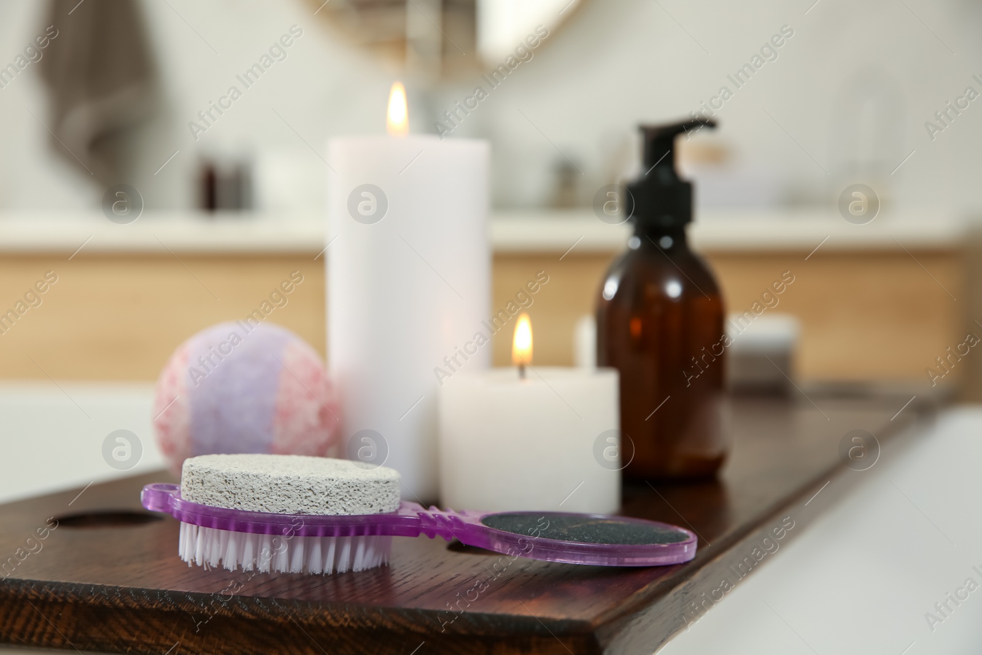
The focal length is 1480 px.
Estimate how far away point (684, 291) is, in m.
0.718
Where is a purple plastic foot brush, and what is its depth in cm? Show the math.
Position in the image: (369, 517)
Opposite edges: (142, 498), (695, 545)
Size in pixels = √((695 - 142)² + (545 - 498)²) = 555 px
Real size ≈ 20.0 cm
Distance from the camera = focal length · real size / size in pixels = 1480 · 20.0 / 555 = 53.3 cm
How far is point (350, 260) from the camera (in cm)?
66.9
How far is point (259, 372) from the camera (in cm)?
64.6
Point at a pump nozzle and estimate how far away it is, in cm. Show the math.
Position in the image: (663, 178)
Opposite edges: (653, 225), (674, 123)
Size in pixels = √((674 - 653)² + (225 - 123)²) = 104 px
Real size ≈ 5.1 cm
Distance from the camera = focal length · real size / size in pixels = 1480 · 5.1 / 104 = 72.6 cm
